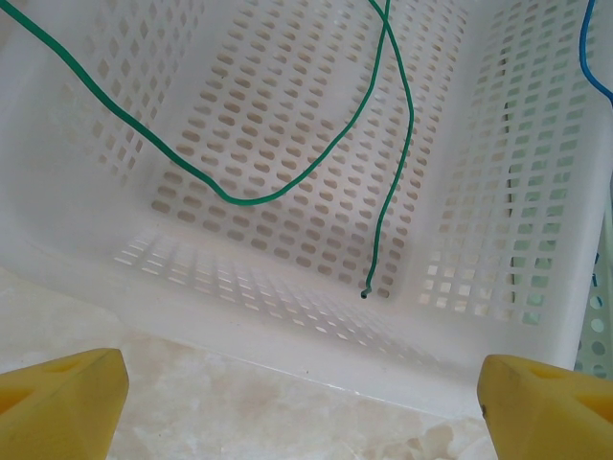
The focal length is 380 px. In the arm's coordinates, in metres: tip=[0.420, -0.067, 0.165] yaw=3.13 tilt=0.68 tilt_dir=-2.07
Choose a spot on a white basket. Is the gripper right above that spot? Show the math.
White basket: pixel (247, 85)
Where the gripper would land: (259, 344)
Error right in the picture ~ 0.013 m (as if seen from straight overhead; perspective puts the point's pixel left of the landing spot)
Error up in the picture ~ 0.151 m
Picture right, in the arm's axes = (cos(yaw), sin(yaw)) = (cos(3.13), sin(3.13)) = (-1.000, 0.012)
Picture up, in the arm's axes = (-sin(yaw), cos(yaw)) = (-0.012, -1.000)
Move = error right * picture right + error up * picture up = 0.013 * (-1.000, 0.012) + 0.151 * (-0.012, -1.000) = (-0.015, -0.151) m
New position = tip + move = (0.420, -0.067) + (-0.015, -0.151) = (0.405, -0.218) m
Distance to move = sqrt((-0.015)**2 + (-0.151)**2) = 0.152 m
Lined up (within 0.02 m)? 0.152 >= 0.02, so no
